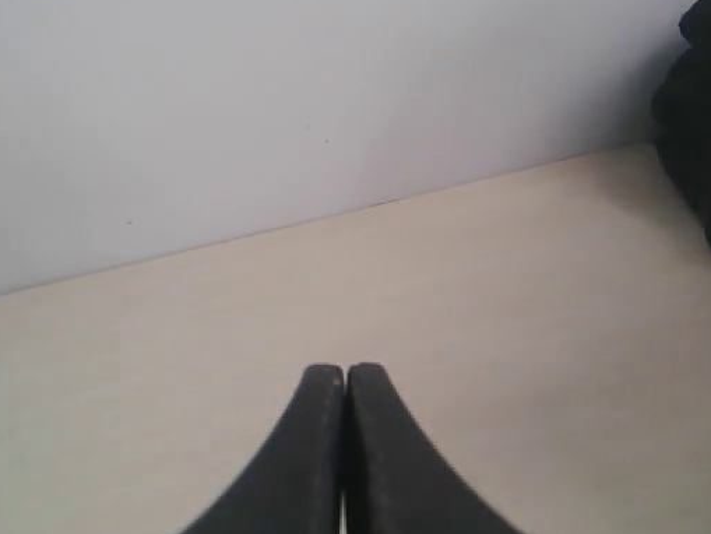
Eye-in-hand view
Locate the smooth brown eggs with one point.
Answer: I'd need a view that shows the smooth brown eggs, and this one doesn't.
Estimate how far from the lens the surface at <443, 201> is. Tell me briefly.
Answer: About 66.1 centimetres from the camera.
